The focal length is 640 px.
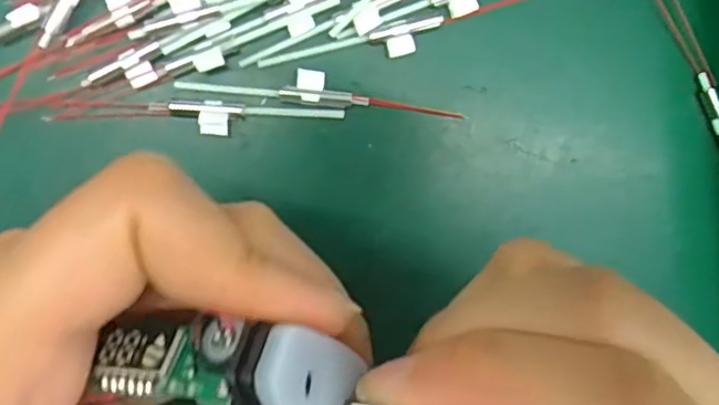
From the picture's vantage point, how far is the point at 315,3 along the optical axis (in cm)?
19.9

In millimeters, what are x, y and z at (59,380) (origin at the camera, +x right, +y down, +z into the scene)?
(-49, 29, 105)

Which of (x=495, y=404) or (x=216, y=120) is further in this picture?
(x=216, y=120)

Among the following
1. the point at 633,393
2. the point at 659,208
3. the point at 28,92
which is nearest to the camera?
the point at 633,393

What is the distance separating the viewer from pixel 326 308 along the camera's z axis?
11.1 centimetres

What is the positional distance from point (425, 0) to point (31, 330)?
0.501 ft

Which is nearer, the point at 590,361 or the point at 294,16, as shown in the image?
the point at 590,361

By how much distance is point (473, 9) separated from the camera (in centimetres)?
20.6

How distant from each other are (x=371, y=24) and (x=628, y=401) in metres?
0.143

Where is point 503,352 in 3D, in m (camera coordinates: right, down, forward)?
(0.022, 0.023, 0.099)

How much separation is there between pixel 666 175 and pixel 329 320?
18.1cm

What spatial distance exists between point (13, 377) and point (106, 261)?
0.074 ft

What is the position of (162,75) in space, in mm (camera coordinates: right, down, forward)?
(-61, -39, 199)

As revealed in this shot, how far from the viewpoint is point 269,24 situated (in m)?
0.199

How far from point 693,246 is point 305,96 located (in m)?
0.149

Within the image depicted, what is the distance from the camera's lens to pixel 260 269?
106 millimetres

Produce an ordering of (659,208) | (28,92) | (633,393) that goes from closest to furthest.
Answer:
1. (633,393)
2. (28,92)
3. (659,208)

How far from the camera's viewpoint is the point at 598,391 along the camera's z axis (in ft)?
0.303

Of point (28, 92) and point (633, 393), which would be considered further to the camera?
point (28, 92)

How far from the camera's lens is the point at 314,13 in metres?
0.201

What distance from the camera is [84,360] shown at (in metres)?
0.108

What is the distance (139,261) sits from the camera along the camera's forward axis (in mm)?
101
